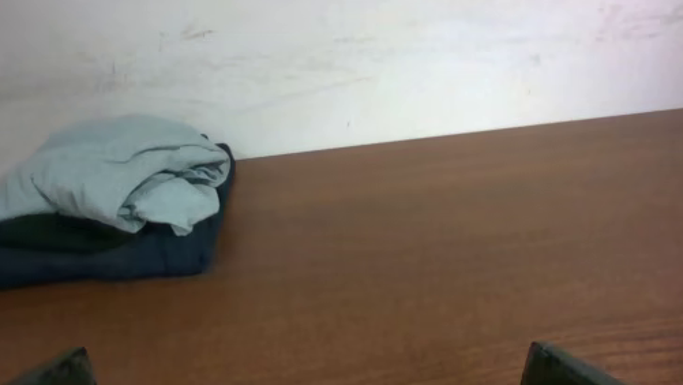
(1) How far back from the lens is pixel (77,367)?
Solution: 8 cm
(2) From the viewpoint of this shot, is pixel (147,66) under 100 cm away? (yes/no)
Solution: yes
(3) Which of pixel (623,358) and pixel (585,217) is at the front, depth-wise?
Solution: pixel (623,358)
